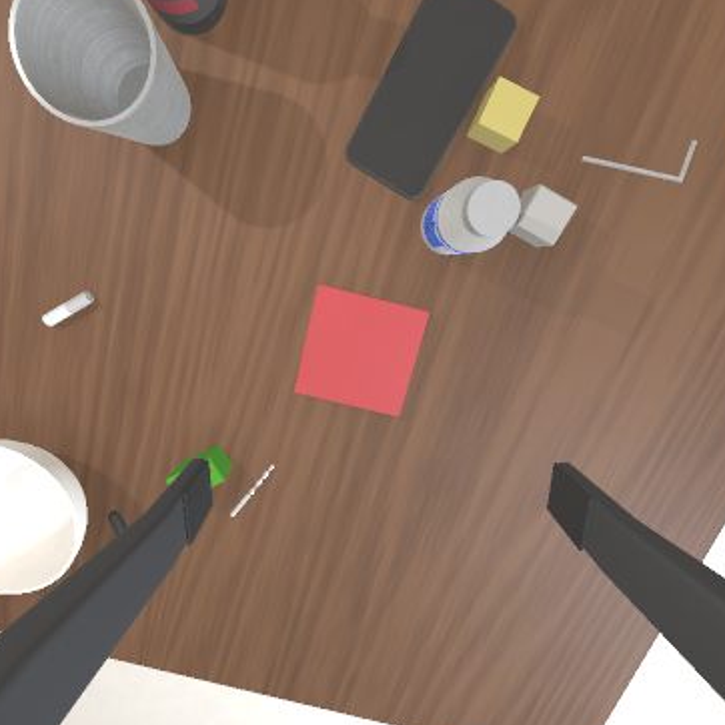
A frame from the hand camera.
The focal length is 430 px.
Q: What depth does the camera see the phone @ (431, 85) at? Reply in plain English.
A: That's 33.1 cm.
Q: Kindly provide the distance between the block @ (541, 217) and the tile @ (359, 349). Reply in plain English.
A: I'd say 17.0 cm.
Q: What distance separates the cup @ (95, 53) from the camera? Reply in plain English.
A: Depth: 29.2 cm.
